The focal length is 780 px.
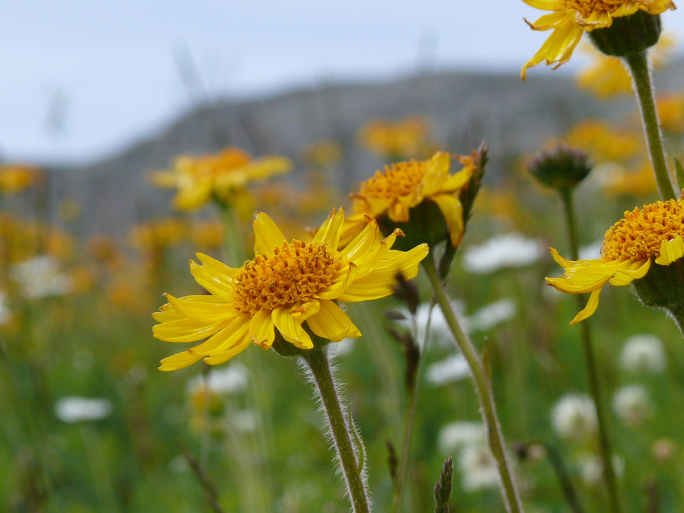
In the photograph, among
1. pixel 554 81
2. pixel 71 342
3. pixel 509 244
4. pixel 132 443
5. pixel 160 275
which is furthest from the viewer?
pixel 554 81

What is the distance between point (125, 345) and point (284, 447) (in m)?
4.01

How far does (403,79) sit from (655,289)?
1736 inches

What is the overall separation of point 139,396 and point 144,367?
229cm

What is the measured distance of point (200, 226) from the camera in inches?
285

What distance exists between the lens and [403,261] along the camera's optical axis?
1076 millimetres

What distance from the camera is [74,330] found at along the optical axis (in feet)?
26.7

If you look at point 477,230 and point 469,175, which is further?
point 477,230

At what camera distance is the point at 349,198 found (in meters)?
1.28

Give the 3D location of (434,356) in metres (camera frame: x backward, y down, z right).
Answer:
(-5.05, 0.65, 0.60)

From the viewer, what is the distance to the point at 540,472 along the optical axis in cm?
340

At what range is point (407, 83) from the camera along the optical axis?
43.7 m

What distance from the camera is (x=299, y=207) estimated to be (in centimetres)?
836

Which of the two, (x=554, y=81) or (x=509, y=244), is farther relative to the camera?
(x=554, y=81)

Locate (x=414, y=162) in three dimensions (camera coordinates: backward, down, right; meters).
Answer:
(-1.33, -0.16, 0.12)

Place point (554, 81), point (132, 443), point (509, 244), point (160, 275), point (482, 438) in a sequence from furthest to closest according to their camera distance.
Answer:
point (554, 81) > point (160, 275) > point (132, 443) > point (509, 244) > point (482, 438)

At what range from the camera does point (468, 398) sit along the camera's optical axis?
13.9 feet

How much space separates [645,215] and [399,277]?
34cm

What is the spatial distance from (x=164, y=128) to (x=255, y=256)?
4.06 metres

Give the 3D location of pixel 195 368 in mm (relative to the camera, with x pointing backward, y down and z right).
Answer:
(-5635, 823, -1074)

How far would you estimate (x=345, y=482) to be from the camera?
1.02 metres

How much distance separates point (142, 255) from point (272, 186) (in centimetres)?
302

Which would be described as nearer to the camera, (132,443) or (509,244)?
(509,244)
